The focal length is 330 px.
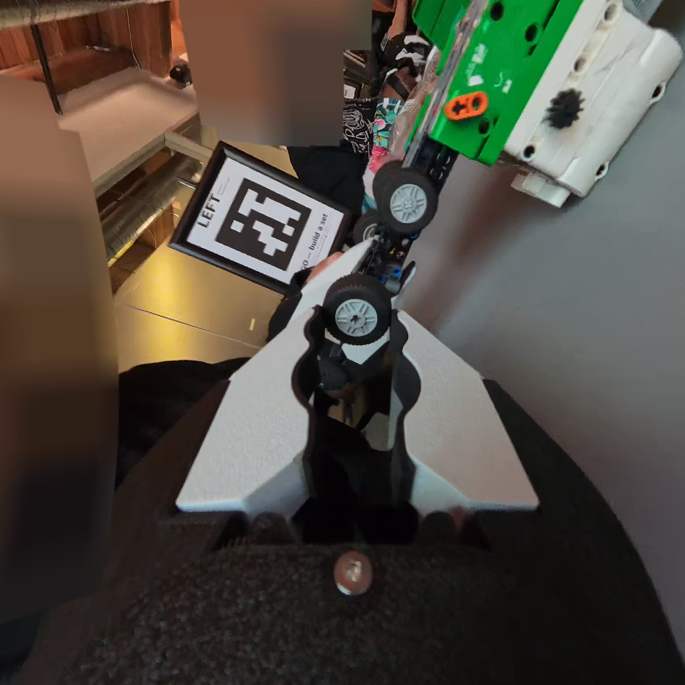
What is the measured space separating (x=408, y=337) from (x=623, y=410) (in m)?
0.081

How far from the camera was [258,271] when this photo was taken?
2.217 ft

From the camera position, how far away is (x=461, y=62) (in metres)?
0.128

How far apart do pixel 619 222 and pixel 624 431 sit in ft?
0.300

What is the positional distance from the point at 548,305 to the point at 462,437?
0.124m

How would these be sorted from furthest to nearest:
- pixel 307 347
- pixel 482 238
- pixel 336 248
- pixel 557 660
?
pixel 336 248
pixel 482 238
pixel 307 347
pixel 557 660

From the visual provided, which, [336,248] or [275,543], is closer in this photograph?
[275,543]

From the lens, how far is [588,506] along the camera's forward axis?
0.059 metres

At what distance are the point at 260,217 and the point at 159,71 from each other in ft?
13.691

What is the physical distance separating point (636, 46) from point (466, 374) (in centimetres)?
15.3

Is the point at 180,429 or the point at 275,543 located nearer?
the point at 275,543

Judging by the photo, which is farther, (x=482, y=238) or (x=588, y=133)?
(x=482, y=238)

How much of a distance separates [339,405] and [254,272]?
32.4cm

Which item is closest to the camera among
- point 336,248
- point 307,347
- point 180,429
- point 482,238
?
point 180,429

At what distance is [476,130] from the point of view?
0.457 feet

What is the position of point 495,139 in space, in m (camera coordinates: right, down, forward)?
(0.067, -0.088, 0.140)

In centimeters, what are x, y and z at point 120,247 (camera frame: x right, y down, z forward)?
(-204.8, -88.1, 315.8)

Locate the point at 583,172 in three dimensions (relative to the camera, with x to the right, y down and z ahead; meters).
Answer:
(0.114, -0.080, 0.149)

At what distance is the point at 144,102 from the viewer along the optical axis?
10.419 ft

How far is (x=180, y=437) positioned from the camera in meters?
0.078

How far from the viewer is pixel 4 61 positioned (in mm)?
2638

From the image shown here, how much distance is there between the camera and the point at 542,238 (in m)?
0.183

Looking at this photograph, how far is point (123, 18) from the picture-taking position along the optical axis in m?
3.216
